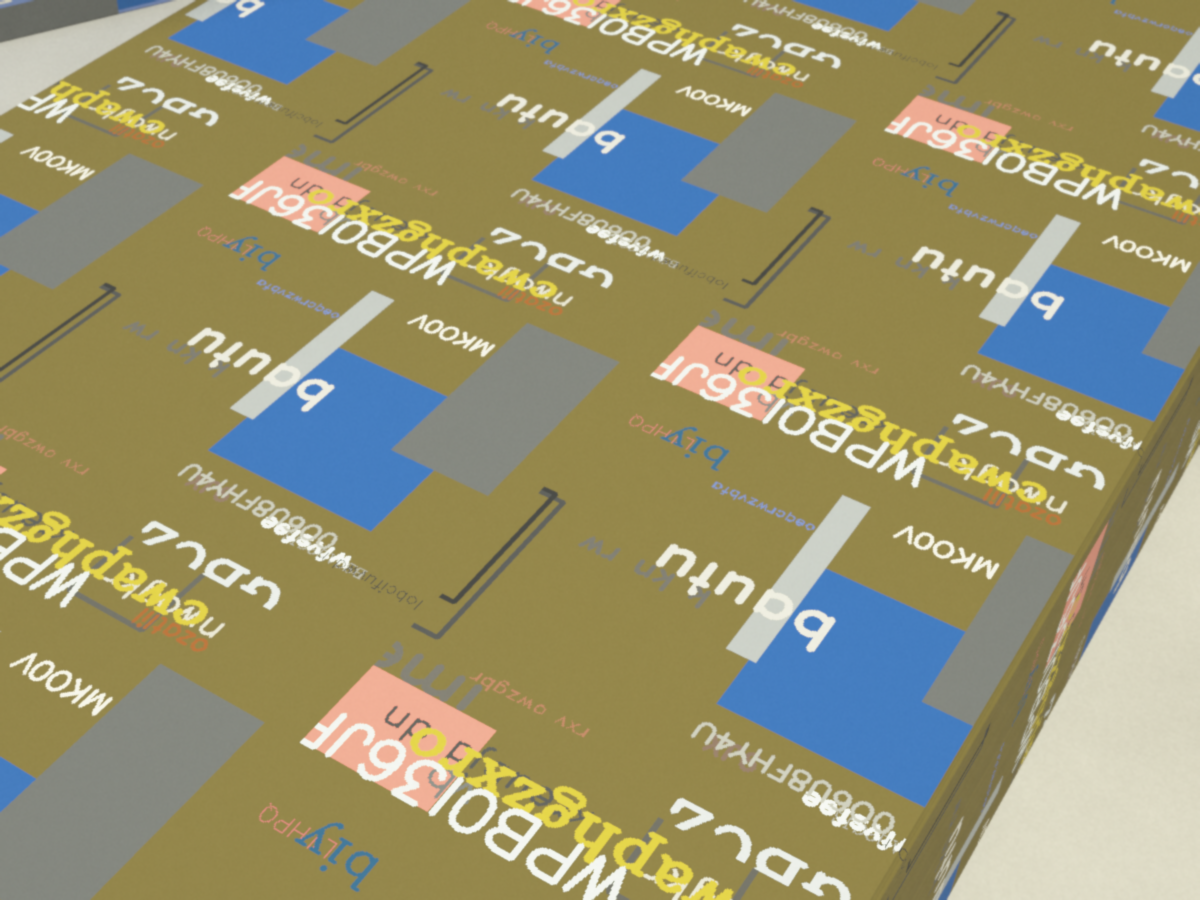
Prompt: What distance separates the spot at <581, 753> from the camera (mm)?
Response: It's roughly 194 mm from the lens.

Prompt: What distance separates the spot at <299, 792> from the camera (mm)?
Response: It's roughly 189 mm from the lens.

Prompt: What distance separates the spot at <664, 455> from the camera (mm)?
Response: It's roughly 231 mm from the lens.

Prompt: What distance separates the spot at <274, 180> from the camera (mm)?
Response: It's roughly 274 mm from the lens.

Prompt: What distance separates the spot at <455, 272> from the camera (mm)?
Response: It's roughly 259 mm from the lens.

